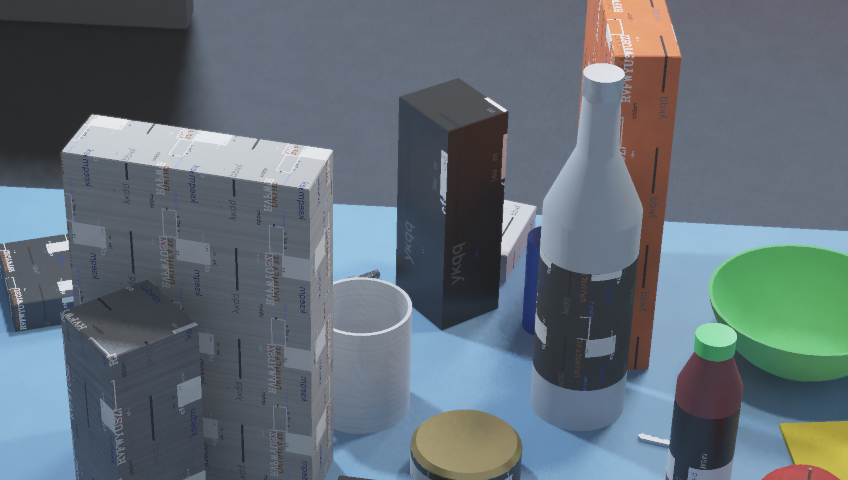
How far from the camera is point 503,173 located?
5.332 ft

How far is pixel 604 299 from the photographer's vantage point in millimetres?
1493

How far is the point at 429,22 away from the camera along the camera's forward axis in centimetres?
413.1

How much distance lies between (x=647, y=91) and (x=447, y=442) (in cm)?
30.6

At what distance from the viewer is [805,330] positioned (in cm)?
167.7

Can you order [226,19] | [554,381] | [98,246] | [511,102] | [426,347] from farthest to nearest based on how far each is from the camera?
1. [226,19]
2. [511,102]
3. [426,347]
4. [554,381]
5. [98,246]

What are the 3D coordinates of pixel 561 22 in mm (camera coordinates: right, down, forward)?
(290, -459, 4145)

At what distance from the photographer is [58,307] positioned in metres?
1.655

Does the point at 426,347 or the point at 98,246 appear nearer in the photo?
the point at 98,246

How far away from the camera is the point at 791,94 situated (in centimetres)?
390.0

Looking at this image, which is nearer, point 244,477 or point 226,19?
point 244,477

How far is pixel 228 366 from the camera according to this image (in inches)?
56.15

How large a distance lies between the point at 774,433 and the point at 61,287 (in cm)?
60.5

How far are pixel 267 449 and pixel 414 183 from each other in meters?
0.288

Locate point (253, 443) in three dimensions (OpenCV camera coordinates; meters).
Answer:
(-0.127, 0.151, 1.459)

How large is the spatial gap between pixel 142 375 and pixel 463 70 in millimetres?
2660

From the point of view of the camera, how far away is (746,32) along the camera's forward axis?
412.5cm
